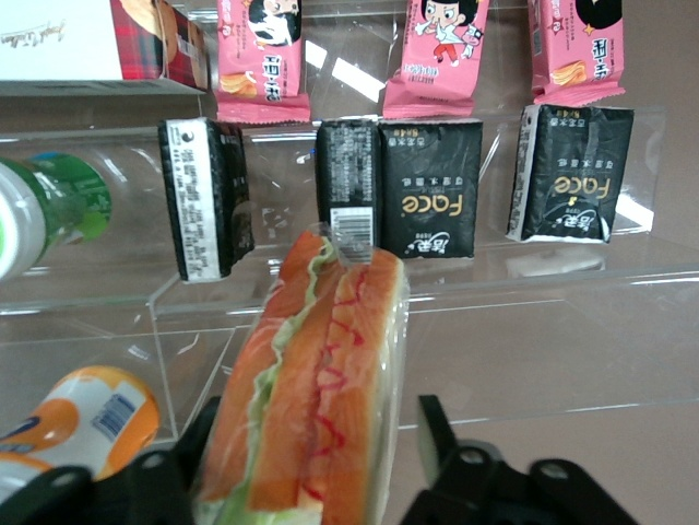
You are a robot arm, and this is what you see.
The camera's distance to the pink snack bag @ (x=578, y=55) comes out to 10 in.
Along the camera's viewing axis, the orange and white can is 7 in out.
